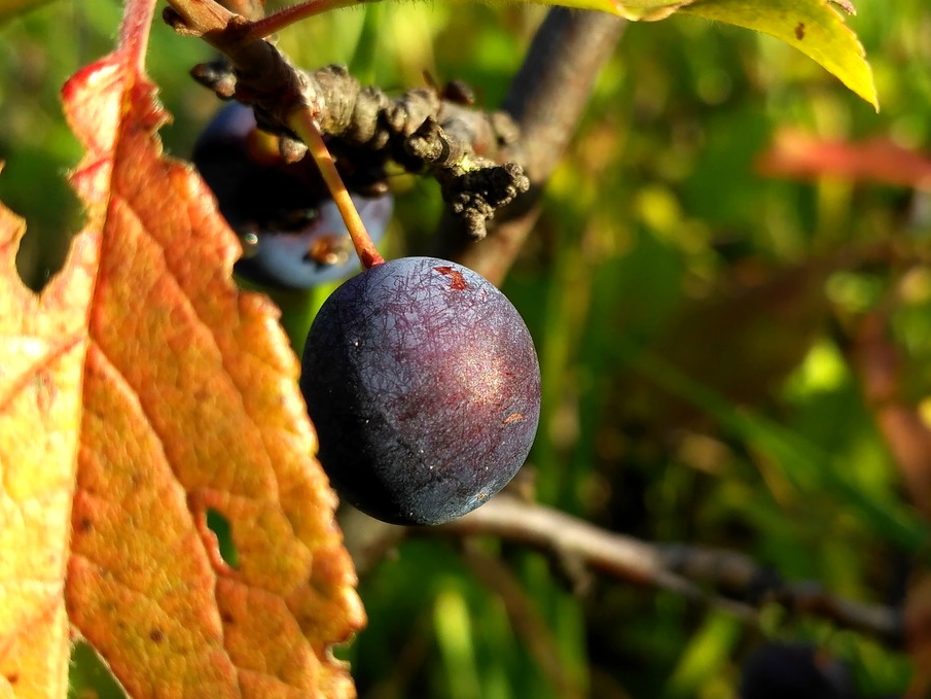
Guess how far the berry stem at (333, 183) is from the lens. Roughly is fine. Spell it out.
six centimetres

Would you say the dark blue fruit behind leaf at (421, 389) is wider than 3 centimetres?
no

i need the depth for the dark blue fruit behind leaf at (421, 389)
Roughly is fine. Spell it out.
six centimetres

